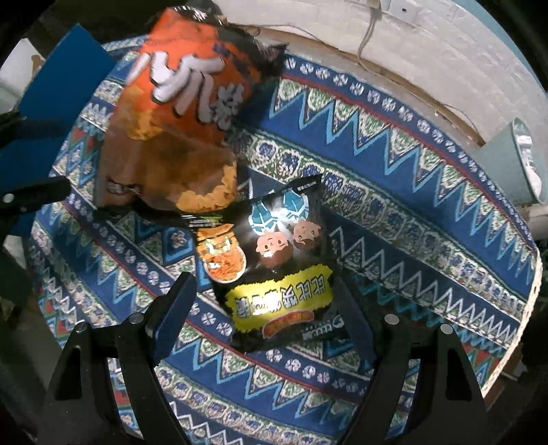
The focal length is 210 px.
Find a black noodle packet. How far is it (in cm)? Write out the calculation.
Location: (265, 254)
Opposite edges: (209, 275), (331, 255)
Span in the image = sqrt((331 - 209)^2 + (275 - 255)^2) = 124 px
Real span ≈ 7.2 cm
Distance from the camera = focal length * real span / span in the image = 210 * 7.2 / 124 = 12.2 cm
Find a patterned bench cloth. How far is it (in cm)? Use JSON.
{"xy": [417, 220], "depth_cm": 12.5}
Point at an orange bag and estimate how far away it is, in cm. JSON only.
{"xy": [192, 74], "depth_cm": 9.1}
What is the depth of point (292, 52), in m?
0.13
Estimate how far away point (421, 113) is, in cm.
11.4
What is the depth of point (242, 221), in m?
0.12
